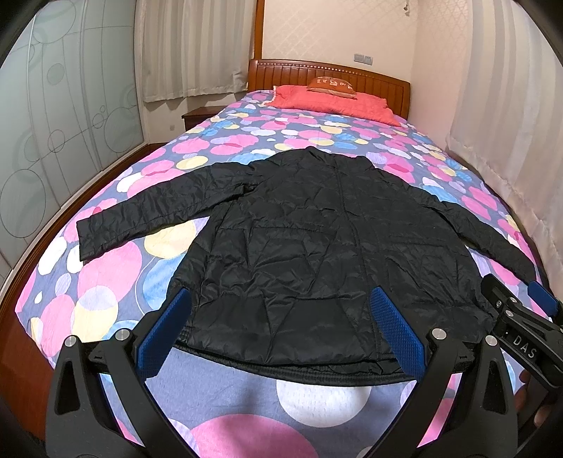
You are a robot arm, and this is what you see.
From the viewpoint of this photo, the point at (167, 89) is 1635 mm away.
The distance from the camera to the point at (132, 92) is 1585 mm.
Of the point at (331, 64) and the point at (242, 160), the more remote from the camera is the point at (331, 64).
